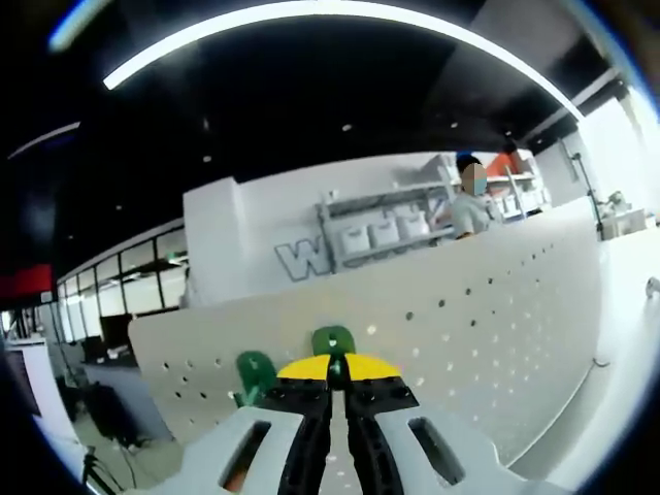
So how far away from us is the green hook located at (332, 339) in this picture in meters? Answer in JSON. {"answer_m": 0.11}
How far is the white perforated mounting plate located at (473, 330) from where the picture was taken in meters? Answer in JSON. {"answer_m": 0.13}
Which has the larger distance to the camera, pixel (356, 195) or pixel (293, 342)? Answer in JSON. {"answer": "pixel (356, 195)"}
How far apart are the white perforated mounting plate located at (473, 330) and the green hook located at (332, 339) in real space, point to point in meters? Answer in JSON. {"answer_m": 0.11}
